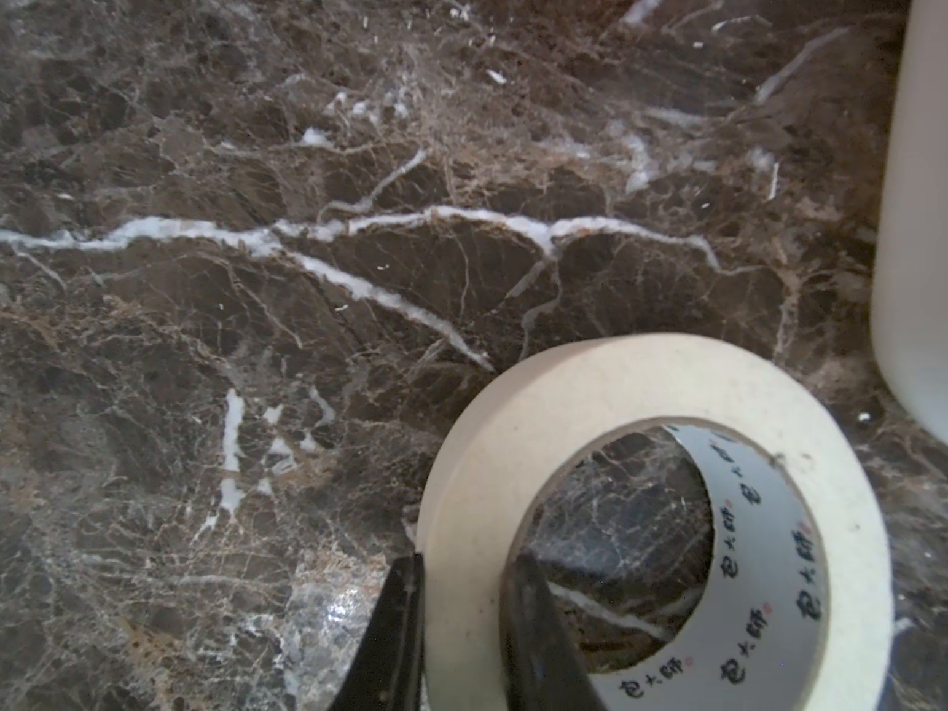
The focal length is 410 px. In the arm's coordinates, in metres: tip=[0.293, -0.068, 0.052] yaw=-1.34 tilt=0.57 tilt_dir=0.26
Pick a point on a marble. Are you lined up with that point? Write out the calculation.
Marble: at (196, 356)
Going straight down, the gripper lands at: (463, 575)
Offset right in the image: about -0.096 m
Offset up in the image: about 0.051 m
Image right, in the arm's axes = (cos(yaw), sin(yaw)) = (cos(-1.34), sin(-1.34)) = (0.229, -0.973)
Image up, in the arm's axes = (-sin(yaw), cos(yaw)) = (0.973, 0.229)
Move = offset right * image right + offset up * image up = -0.096 * (0.229, -0.973) + 0.051 * (0.973, 0.229) = (0.028, 0.105) m
Goal = tip + move = (0.293, -0.068) + (0.028, 0.105) = (0.321, 0.037) m
Distance to move = sqrt(0.028^2 + 0.105^2) = 0.109 m
Lined up (within 0.02 m)? 0.109 >= 0.02, so no
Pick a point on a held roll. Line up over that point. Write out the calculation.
Held roll: at (642, 381)
Going straight down, the gripper lands at: (463, 575)
Offset right in the image: about 0.041 m
Offset up in the image: about 0.042 m
Image right, in the arm's axes = (cos(yaw), sin(yaw)) = (cos(-1.34), sin(-1.34)) = (0.229, -0.973)
Image up, in the arm's axes = (-sin(yaw), cos(yaw)) = (0.973, 0.229)
Move = offset right * image right + offset up * image up = 0.041 * (0.229, -0.973) + 0.042 * (0.973, 0.229) = (0.050, -0.030) m
Goal = tip + move = (0.293, -0.068) + (0.050, -0.030) = (0.343, -0.098) m
Distance to move = sqrt(0.050^2 + (-0.030)^2) = 0.058 m
Lined up already (within 0.02 m)? 0.058 >= 0.02, so no
